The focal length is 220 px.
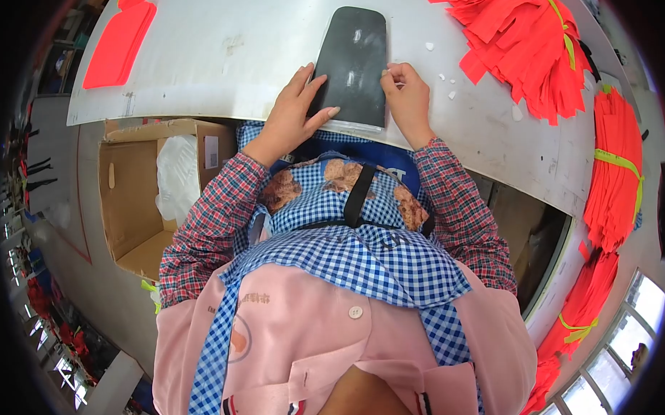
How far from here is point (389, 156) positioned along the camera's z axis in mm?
463

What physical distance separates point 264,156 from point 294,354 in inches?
10.37

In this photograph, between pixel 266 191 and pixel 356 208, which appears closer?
pixel 356 208

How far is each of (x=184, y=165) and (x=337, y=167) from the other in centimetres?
50.0

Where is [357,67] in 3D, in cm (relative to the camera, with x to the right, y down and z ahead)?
(4.3, -24.7, 33.3)

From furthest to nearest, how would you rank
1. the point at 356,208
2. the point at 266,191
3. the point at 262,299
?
the point at 266,191
the point at 356,208
the point at 262,299

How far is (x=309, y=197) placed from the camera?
0.348 m

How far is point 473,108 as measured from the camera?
37.5 cm

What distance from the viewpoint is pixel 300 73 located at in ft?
1.028

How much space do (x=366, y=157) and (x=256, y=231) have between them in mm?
279

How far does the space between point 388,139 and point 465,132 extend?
18.1 cm

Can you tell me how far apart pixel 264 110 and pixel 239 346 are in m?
0.393

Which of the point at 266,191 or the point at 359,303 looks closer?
the point at 359,303

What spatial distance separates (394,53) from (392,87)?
14.0 centimetres

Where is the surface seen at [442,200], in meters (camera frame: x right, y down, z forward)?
(0.169, -0.011, 0.311)

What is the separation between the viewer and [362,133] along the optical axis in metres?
0.397

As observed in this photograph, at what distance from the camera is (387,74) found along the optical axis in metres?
0.305

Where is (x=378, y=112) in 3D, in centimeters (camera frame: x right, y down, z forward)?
(7.9, -16.4, 35.1)

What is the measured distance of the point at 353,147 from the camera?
51.4 centimetres

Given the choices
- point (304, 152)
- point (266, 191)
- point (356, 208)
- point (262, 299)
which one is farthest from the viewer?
point (304, 152)

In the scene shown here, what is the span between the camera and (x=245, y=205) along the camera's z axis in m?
0.329

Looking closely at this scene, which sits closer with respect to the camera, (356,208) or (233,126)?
(356,208)

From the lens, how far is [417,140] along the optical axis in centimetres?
30.8
